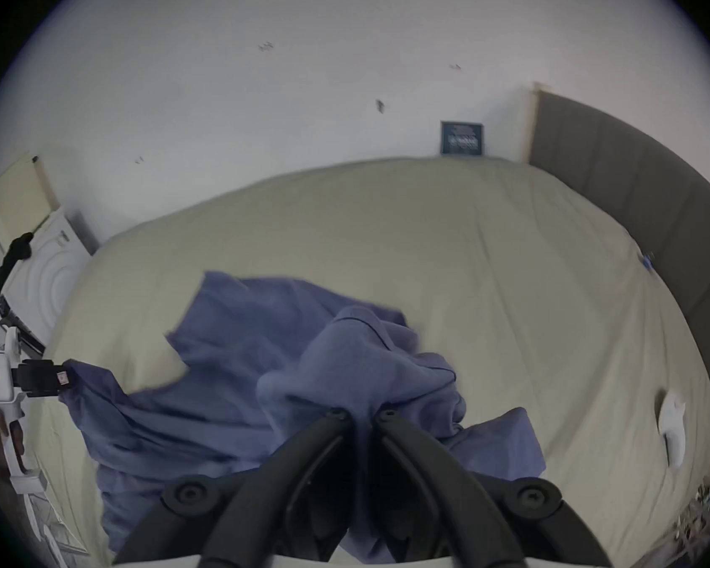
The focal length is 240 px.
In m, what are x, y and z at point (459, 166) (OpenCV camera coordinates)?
(0.320, -0.368, 0.642)

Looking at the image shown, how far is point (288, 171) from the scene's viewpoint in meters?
0.788

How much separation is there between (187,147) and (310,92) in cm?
49.4

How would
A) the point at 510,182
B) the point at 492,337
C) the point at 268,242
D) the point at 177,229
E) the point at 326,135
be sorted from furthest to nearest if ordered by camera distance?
the point at 326,135 > the point at 177,229 > the point at 510,182 > the point at 268,242 > the point at 492,337

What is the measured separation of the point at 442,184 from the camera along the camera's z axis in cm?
55.2

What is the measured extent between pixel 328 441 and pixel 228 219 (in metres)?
0.643

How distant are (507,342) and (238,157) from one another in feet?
3.096

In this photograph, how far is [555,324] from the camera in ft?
0.834

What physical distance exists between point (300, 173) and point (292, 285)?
536 mm

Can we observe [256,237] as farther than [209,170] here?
No

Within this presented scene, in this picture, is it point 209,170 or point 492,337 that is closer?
point 492,337

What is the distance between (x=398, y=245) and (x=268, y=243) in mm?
255

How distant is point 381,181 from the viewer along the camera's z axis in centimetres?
59.1

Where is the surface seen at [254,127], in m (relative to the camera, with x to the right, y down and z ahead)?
(-0.348, -0.540, 0.668)

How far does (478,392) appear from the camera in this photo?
0.224 metres

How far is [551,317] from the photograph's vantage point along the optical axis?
0.262m

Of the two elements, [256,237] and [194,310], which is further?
[256,237]

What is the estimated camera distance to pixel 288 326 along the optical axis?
29.9 cm

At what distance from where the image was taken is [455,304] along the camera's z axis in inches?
12.00

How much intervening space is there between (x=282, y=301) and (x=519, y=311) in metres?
0.332

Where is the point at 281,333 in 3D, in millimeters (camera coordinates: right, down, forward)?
(-95, 63, 294)

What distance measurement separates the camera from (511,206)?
0.454m

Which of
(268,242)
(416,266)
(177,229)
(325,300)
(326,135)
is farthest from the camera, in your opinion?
(326,135)
